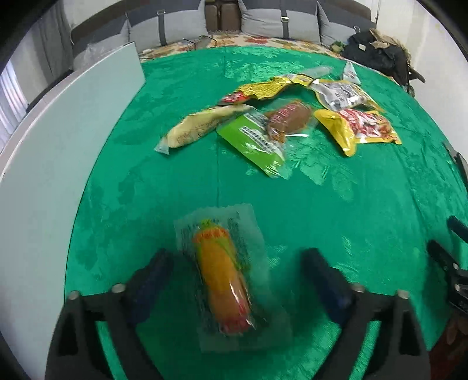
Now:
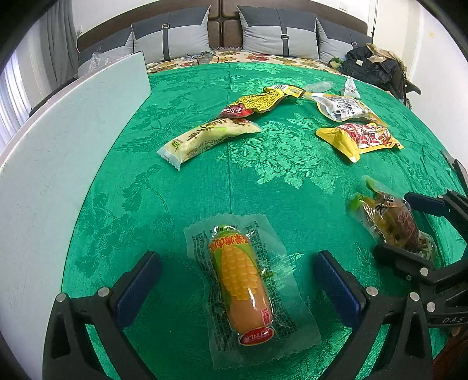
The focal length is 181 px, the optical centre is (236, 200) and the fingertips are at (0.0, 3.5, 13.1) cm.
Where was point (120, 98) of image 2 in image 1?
[113, 91]
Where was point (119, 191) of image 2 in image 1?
[114, 184]
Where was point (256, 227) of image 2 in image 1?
[239, 220]
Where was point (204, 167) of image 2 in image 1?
[195, 158]
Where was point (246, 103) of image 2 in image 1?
[246, 90]
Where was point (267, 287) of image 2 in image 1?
[245, 280]
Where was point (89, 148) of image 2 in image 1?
[85, 143]
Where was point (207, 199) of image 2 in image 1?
[196, 192]
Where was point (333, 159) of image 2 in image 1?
[327, 148]
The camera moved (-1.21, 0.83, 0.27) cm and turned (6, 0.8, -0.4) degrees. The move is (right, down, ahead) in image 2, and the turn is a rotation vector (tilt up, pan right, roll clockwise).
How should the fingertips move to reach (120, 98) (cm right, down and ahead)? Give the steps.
Match in image 1: (113, 91)
Lens distortion: too large to triangulate
Estimated depth ~ 18.9 cm
Right of the camera ~ -16.7 cm
Down from the camera ~ -14.7 cm
From the fingertips = (right, down, depth) - fingertips = (-16.7, -14.7, 18.9) - (0.0, 3.5, 13.1) = (-16.7, -18.2, 5.8) cm
Is that point where the fingertips would close? no
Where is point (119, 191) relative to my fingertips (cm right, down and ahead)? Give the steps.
Match in image 1: (114, 184)
Lens distortion: too large to triangulate
Estimated depth ~ 14.6 cm
Right of the camera ~ -11.1 cm
Down from the camera ~ -0.9 cm
From the fingertips = (right, down, depth) - fingertips = (-11.1, -0.9, 14.6) - (0.0, 3.5, 13.1) = (-11.1, -4.4, 1.5) cm
Is that point where the fingertips would close? no
